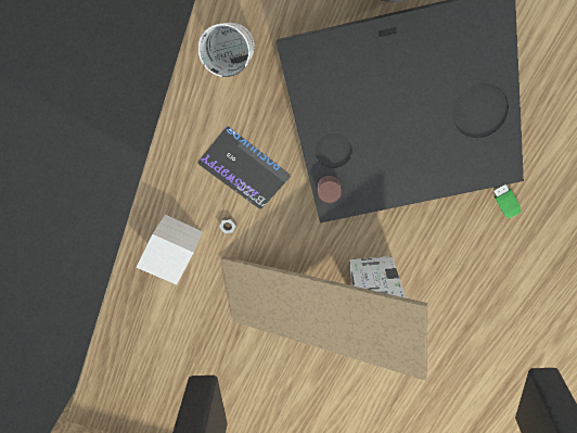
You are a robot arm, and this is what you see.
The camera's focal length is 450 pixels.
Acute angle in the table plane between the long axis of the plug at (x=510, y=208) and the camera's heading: 38°
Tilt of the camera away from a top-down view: 27°
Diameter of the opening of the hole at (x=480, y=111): 0.054 m
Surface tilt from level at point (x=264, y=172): 0°
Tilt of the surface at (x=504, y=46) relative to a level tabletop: 0°
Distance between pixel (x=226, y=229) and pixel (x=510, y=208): 0.318 m
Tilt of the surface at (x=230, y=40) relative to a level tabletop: 0°
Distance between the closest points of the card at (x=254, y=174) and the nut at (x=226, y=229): 0.027 m
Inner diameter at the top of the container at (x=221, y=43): 0.041 m
